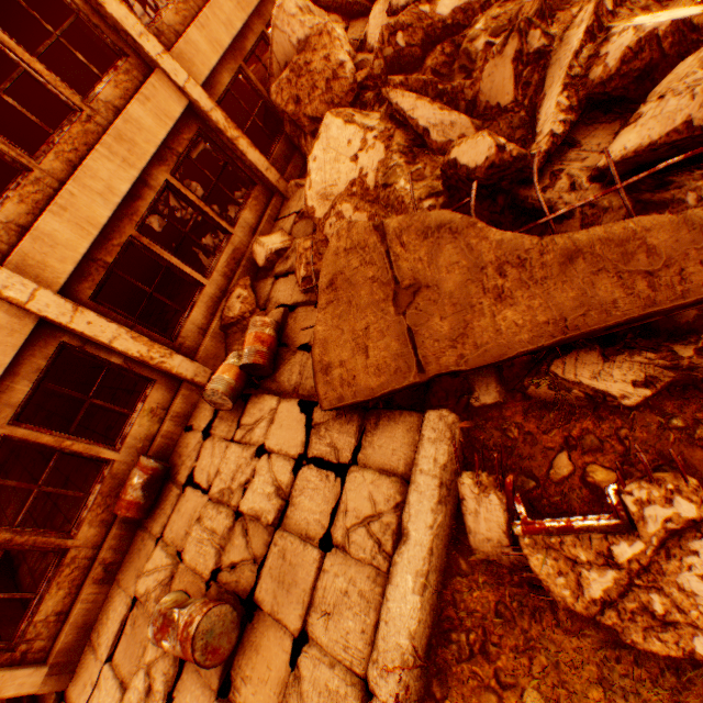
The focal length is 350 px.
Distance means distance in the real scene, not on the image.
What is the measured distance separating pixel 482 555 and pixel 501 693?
3.02 ft

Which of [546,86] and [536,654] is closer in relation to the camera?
[536,654]

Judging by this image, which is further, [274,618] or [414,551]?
[274,618]

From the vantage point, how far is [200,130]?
7.33m

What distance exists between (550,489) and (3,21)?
14014 millimetres

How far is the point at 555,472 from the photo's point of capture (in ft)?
9.93

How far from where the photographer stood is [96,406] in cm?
936

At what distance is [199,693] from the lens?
12.9ft

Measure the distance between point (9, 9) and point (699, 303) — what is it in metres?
13.7

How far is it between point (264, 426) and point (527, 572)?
385cm

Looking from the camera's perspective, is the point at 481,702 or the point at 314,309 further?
the point at 314,309

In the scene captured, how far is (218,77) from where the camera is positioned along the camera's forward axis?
24.9ft

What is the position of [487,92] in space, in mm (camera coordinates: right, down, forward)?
(1780, -3395, 4613)

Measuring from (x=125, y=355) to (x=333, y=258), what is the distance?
14.4ft

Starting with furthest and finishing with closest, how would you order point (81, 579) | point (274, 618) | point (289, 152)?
point (289, 152) → point (81, 579) → point (274, 618)

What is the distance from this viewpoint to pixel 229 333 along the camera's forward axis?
295 inches

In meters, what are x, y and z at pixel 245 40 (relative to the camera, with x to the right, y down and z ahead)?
(-2.45, -7.21, 8.13)

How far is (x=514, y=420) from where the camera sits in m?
3.35

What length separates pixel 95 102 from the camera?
5895mm

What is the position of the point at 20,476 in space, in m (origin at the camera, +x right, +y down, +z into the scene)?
(-9.98, 3.76, 10.59)

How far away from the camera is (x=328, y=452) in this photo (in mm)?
4418

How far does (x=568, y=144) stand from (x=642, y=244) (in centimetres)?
186

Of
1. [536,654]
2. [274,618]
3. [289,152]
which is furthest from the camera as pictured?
[289,152]
